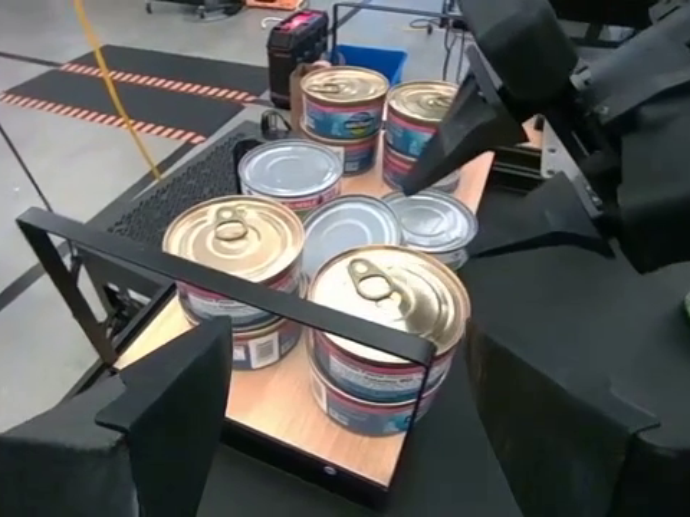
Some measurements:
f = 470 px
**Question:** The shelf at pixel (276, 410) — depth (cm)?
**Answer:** roughly 28.9cm

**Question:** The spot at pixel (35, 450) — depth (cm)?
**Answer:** roughly 3.9cm

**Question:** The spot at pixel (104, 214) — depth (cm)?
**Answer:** roughly 178.9cm

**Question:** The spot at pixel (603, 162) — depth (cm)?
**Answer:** roughly 24.5cm

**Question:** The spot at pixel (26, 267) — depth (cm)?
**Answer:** roughly 156.4cm

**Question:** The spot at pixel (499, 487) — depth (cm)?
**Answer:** roughly 30.8cm

